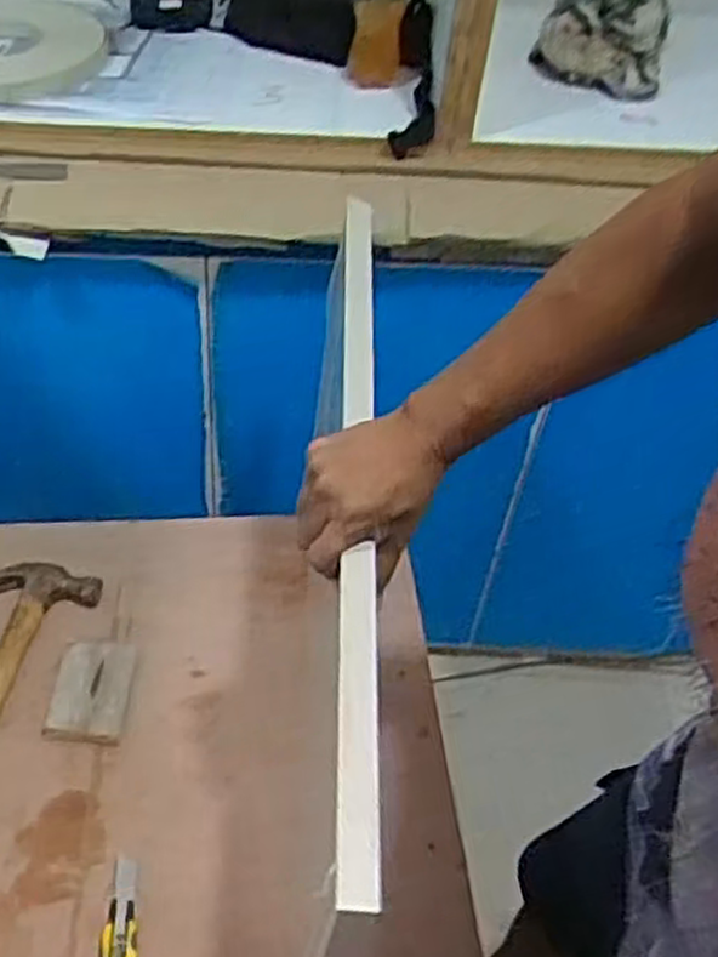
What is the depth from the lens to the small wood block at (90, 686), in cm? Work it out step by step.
Edges: (104, 640), (84, 742)
Real span across the line of sight ≈ 10.5 cm
Span in the image = √((104 − 84)² + (742 − 640)²) = 104 px
Focal length ≈ 970 px
Depth = focal length × real span / span in the image = 970 × 10.5 / 104 = 97.9 cm
